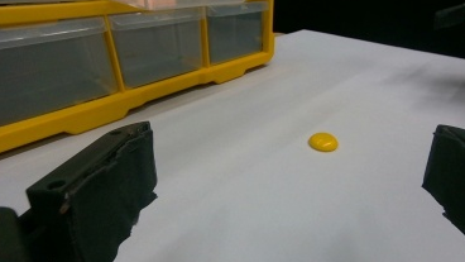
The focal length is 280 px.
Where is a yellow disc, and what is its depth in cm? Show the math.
Location: (322, 141)
Opposite edges: (308, 142), (338, 142)
Apparent span = 338 - 308 = 30 px
Actual span ≈ 2.9 cm
Depth = focal length * actual span / apparent span = 280 * 2.9 / 30 = 27.1 cm
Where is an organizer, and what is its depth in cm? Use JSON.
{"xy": [113, 39], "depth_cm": 28.1}
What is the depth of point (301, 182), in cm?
22.5
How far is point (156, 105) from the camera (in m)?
0.34
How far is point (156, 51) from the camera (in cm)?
32.4
